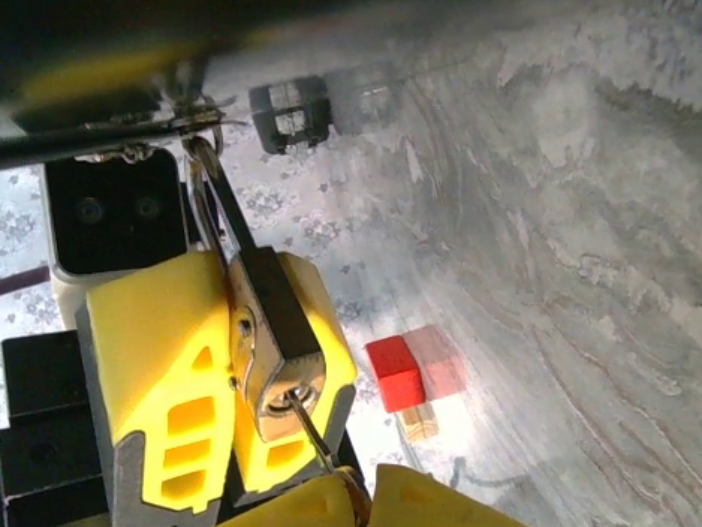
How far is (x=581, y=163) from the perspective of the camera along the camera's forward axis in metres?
0.10

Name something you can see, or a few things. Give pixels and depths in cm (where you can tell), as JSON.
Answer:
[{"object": "brass padlock", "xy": [262, 333], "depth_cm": 10.2}, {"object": "key", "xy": [316, 437]}]

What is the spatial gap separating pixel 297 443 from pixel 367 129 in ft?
0.73

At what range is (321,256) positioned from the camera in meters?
0.81

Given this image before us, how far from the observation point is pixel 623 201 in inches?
3.51

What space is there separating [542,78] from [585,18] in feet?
0.06

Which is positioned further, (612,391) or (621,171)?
(612,391)

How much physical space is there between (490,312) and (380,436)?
700mm

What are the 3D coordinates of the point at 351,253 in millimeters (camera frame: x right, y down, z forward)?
(0, -13, 797)

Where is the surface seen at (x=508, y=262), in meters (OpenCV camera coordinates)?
(0.041, 0.000, 0.152)

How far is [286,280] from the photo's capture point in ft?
0.35

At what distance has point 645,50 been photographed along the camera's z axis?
7.4cm

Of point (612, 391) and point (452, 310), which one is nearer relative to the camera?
point (612, 391)

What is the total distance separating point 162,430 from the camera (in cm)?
12.0

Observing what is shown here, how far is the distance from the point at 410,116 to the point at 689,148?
15.1 cm

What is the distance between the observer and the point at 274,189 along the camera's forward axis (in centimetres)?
79.7

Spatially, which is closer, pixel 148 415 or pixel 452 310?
pixel 148 415

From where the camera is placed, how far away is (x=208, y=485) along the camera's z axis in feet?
0.45
